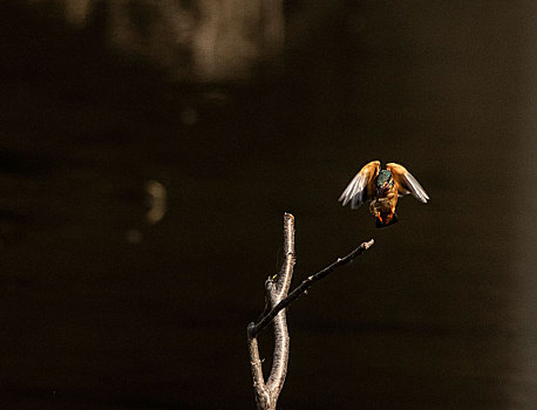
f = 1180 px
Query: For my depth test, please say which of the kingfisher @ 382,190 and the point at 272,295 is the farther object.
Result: The more distant is the point at 272,295.
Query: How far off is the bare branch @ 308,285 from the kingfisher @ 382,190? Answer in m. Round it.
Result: Roughly 0.19 m in a straight line.
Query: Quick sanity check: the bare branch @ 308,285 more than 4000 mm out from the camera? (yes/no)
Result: no
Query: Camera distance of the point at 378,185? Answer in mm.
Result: About 1625 mm.
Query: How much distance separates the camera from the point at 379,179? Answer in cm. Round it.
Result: It's about 162 cm away.
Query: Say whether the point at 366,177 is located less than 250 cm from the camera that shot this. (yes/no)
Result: yes
